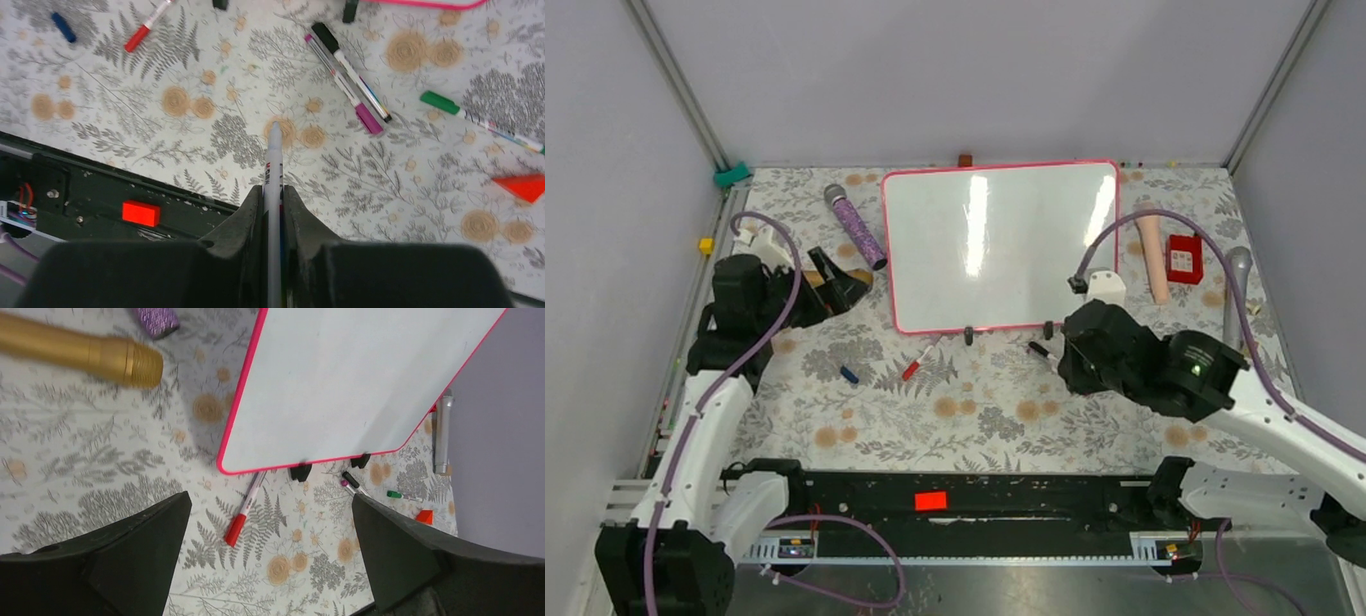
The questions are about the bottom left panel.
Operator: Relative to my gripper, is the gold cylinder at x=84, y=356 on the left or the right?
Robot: Left.
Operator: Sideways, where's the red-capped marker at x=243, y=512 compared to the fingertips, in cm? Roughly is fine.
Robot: Left by 4 cm.
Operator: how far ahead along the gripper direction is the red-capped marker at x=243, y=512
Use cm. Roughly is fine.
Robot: 10 cm.
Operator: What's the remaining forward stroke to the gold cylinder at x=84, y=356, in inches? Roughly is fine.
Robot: 6 in.
